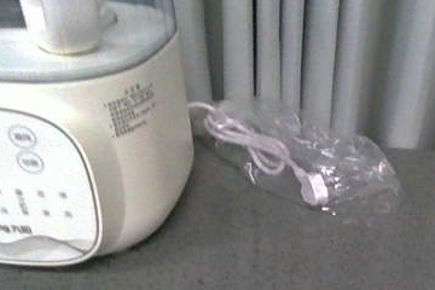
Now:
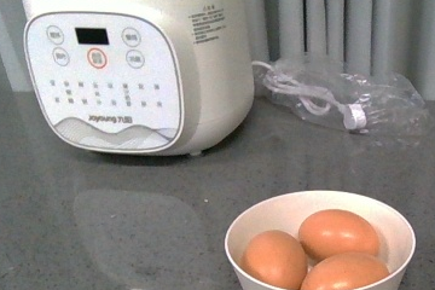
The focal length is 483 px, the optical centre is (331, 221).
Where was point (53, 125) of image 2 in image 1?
out of view
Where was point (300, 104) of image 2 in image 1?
[249, 160]
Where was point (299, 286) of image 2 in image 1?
out of view
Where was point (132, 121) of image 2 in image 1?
[31, 231]
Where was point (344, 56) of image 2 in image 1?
[301, 97]
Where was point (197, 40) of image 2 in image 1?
[117, 132]
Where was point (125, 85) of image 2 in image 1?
[18, 191]
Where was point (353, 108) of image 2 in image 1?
[314, 182]
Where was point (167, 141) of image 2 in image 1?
[81, 254]
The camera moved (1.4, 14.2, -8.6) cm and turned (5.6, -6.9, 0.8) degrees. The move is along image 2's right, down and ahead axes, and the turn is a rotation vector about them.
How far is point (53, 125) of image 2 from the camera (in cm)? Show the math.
Match in image 1: out of view, so can't triangulate
Estimated depth ≈ 47.5 cm
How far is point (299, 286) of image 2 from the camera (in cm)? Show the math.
Match in image 1: out of view, so can't triangulate
Estimated depth ≈ 29.0 cm
